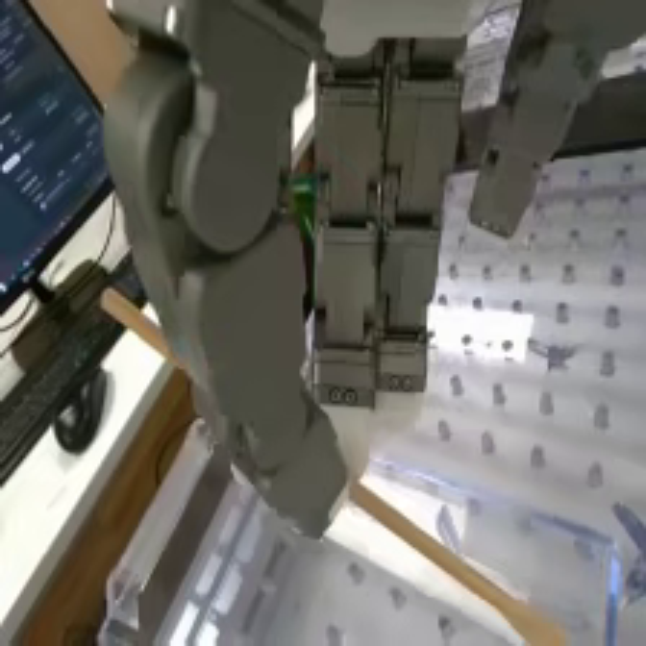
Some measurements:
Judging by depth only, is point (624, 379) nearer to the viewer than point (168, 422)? Yes
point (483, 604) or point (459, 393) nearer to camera point (483, 604)
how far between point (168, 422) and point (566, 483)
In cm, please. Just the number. 170.4
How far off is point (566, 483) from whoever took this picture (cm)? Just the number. 19.2
